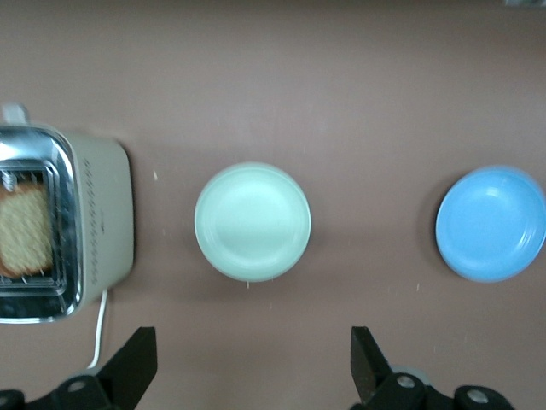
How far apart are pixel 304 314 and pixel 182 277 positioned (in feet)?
0.775

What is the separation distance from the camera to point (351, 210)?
591 millimetres

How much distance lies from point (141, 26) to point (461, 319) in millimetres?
775

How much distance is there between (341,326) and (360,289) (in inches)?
3.14

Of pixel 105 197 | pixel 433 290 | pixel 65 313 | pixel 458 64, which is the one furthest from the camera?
pixel 433 290

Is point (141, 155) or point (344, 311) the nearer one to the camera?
point (141, 155)

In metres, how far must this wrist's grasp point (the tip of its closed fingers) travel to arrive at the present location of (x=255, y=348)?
0.497

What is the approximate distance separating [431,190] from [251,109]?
349 millimetres

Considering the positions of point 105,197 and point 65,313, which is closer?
point 65,313

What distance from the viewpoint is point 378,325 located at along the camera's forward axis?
24.31 inches

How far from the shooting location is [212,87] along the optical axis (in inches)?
22.09

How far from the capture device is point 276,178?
0.564m

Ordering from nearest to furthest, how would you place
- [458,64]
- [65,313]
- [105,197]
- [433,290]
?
[65,313], [105,197], [458,64], [433,290]

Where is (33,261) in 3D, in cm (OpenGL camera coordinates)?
(-29.7, -6.5, -40.2)

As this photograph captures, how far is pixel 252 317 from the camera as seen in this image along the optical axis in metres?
0.611

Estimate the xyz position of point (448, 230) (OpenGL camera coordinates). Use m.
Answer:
(0.308, -0.038, -0.587)

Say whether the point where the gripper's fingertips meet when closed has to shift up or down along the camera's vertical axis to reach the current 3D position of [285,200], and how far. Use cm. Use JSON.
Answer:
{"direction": "up", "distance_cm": 7.7}

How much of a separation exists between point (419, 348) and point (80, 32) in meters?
0.823

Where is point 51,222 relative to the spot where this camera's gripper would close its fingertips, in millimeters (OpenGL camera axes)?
(-267, 45, -241)

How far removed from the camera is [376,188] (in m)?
0.587

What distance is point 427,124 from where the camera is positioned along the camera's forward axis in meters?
0.576

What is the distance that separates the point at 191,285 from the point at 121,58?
16.16 inches

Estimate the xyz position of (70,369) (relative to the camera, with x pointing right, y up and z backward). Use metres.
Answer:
(-0.387, -0.302, -0.617)

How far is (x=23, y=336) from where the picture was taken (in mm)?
608

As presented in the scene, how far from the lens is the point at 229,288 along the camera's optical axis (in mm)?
604

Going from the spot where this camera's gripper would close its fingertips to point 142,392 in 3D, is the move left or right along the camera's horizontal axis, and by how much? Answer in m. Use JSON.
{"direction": "left", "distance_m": 0.044}
